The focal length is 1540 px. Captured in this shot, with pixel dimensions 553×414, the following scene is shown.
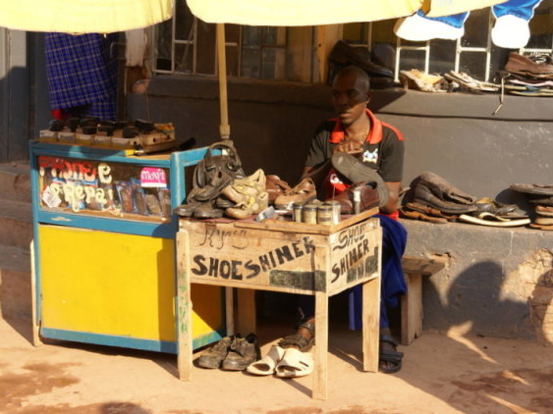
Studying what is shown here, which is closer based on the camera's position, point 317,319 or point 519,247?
point 317,319

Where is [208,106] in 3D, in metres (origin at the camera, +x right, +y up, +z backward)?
(-0.49, 0.73, -11.14)

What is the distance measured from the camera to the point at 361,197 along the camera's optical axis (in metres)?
7.88

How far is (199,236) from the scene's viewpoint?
7.71 metres

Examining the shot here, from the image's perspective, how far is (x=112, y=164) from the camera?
27.2 ft

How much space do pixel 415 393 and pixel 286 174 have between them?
3.11 meters

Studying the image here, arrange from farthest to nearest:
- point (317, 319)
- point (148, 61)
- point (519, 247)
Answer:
point (148, 61) → point (519, 247) → point (317, 319)

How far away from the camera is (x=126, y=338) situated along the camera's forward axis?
8.43m

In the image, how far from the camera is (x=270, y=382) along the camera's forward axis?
797 centimetres

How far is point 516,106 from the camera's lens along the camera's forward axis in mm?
9216

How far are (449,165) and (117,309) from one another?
2.39 metres

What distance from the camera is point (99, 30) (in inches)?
290

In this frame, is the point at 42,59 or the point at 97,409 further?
the point at 42,59

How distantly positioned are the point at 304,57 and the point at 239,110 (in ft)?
2.21

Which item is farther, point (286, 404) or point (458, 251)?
point (458, 251)

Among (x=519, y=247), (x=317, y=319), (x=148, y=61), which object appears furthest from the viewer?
(x=148, y=61)

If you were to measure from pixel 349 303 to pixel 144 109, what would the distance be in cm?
357

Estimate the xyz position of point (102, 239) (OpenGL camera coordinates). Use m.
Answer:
(-0.94, -0.18, -8.37)

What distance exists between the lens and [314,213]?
737 centimetres

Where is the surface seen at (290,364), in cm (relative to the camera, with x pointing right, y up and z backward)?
(7, -81, -794)

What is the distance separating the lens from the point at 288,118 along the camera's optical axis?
34.5 feet

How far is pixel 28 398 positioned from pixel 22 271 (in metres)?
2.42

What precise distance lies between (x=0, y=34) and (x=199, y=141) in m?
2.23
